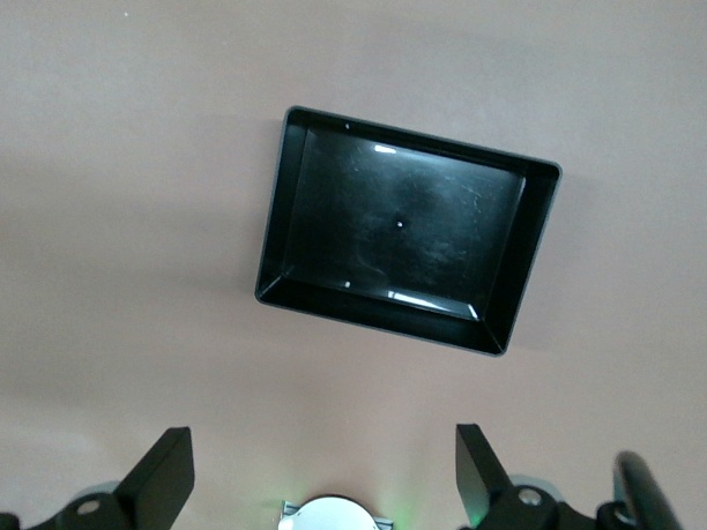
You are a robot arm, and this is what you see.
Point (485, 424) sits 26.8 inches from the camera.
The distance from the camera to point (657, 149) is 22.6 inches.
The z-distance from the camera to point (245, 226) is 25.6 inches.
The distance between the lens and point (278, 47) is 23.3 inches.
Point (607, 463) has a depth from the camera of 26.6 inches.
